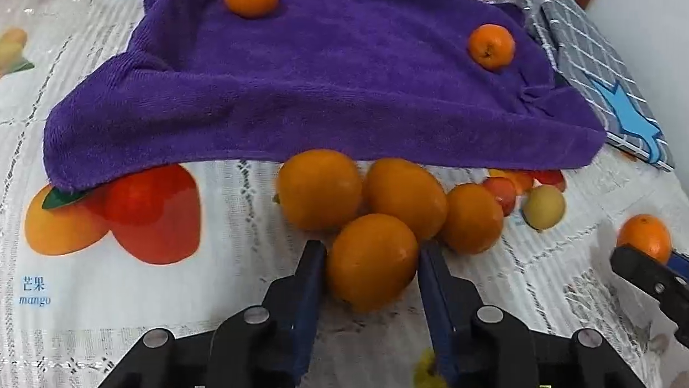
<question>Between the claim that the orange seen at (372, 258) is further left than the red fruit seen at (501, 188) and the claim that the red fruit seen at (501, 188) is further left than the orange seen at (372, 258), which is mistaken, the second claim or the first claim? Return JSON.</question>
<answer>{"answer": "the second claim"}</answer>
<question>If someone said the orange seen at (372, 258) is farther from the camera than the red fruit seen at (501, 188), would they be wrong or right? Return JSON.</question>
<answer>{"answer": "wrong"}</answer>
